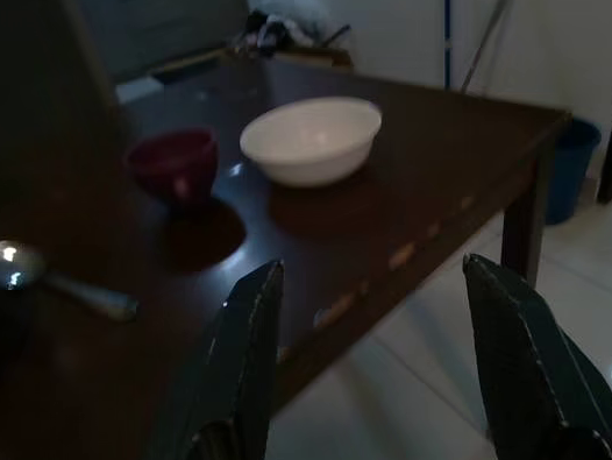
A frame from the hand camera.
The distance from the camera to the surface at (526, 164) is 20 inches.
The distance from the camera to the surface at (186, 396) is 3 inches.
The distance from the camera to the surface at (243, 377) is 3 inches.
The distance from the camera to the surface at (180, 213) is 20 inches.
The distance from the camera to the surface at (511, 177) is 19 inches.
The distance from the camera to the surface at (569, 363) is 3 inches.
